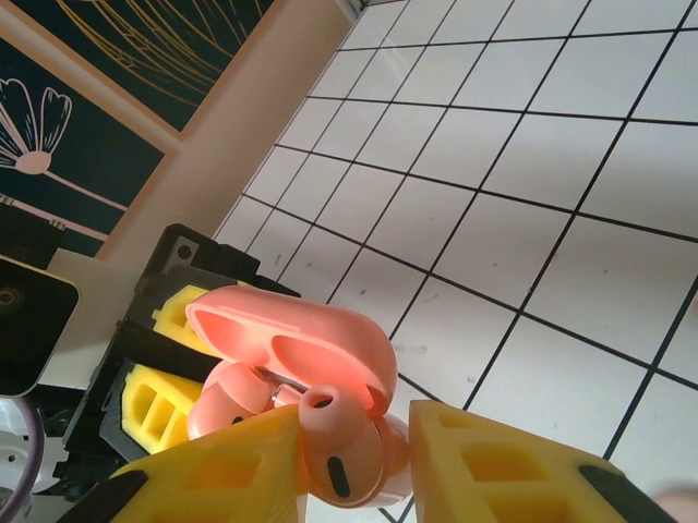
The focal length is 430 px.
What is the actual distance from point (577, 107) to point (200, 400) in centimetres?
44.5

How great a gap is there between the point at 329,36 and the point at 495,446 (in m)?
0.868

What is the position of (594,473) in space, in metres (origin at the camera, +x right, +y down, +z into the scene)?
(0.035, 0.029, 0.060)

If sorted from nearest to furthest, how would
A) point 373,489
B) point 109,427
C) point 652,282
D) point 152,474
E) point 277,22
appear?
1. point 152,474
2. point 373,489
3. point 109,427
4. point 652,282
5. point 277,22

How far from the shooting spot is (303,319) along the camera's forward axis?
86 millimetres

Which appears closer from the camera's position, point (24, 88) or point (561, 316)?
point (561, 316)

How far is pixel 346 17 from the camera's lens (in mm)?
819

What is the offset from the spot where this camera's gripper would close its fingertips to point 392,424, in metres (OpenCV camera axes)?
(0.007, 0.000, -0.001)

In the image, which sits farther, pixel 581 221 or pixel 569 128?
pixel 569 128

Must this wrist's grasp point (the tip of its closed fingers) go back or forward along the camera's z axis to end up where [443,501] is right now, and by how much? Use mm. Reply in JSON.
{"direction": "back", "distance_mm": 32}

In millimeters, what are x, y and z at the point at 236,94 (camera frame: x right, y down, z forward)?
(-192, -293, 731)

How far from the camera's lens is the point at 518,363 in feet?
1.126

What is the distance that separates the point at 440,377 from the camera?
37.6 centimetres

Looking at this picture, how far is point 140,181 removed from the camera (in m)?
0.680

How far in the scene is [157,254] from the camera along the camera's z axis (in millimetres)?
183

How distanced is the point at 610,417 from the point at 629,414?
0.040 ft

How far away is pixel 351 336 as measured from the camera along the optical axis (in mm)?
81

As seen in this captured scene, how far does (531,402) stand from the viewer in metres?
0.325

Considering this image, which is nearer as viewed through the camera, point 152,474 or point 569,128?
point 152,474

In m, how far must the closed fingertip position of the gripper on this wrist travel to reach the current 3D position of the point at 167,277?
0.098

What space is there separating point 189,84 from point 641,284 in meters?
0.669

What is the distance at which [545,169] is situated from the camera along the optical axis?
1.332 ft

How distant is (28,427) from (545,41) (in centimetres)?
57.4

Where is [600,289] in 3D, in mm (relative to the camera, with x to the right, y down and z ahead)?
(195, 18, 332)

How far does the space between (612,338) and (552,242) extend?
0.095 metres

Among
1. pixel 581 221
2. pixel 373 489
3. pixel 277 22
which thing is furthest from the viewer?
pixel 277 22

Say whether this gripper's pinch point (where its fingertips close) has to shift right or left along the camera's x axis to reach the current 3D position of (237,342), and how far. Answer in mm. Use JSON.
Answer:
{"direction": "left", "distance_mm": 30}
